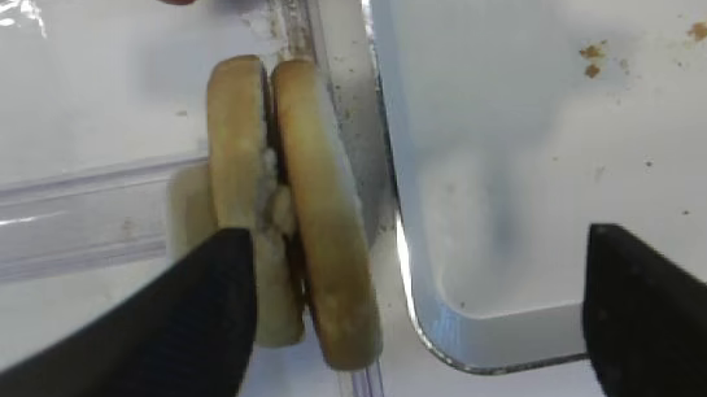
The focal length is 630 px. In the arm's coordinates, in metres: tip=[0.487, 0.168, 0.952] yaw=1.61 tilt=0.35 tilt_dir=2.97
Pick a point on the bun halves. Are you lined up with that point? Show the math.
Bun halves: at (327, 219)
Going straight down, the gripper lands at: (393, 191)
Gap right in the image ≈ -0.020 m
Gap up in the image ≈ 0.005 m, ignoring height (the point only appears below the landing spot because of the viewpoint)
Image right, in the arm's axes = (cos(yaw), sin(yaw)) = (cos(1.61), sin(1.61)) = (-0.039, 0.999)
Image up, in the arm's axes = (-sin(yaw), cos(yaw)) = (-0.999, -0.039)
Move = gap right * image right + gap up * image up = -0.020 * (-0.039, 0.999) + 0.005 * (-0.999, -0.039) = (-0.004, -0.020) m
Target = tip + move = (0.487, 0.168) + (-0.004, -0.020) = (0.483, 0.148) m
Distance to move = sqrt((-0.004)^2 + (-0.020)^2) = 0.02040 m
Lined up (within 0.02 m)? 0.02040 >= 0.02, so no
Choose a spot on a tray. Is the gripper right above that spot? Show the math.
Tray: at (519, 142)
Going straight down, the gripper lands at: (393, 191)
Gap right in the image ≈ 0.050 m
Gap up in the image ≈ 0.017 m
Image right, in the arm's axes = (cos(yaw), sin(yaw)) = (cos(1.61), sin(1.61)) = (-0.039, 0.999)
Image up, in the arm's axes = (-sin(yaw), cos(yaw)) = (-0.999, -0.039)
Move = gap right * image right + gap up * image up = 0.050 * (-0.039, 0.999) + 0.017 * (-0.999, -0.039) = (-0.019, 0.049) m
Target = tip + move = (0.487, 0.168) + (-0.019, 0.049) = (0.468, 0.217) m
Distance to move = sqrt((-0.019)^2 + 0.049^2) = 0.053 m
Lined up (within 0.02 m)? 0.053 >= 0.02, so no
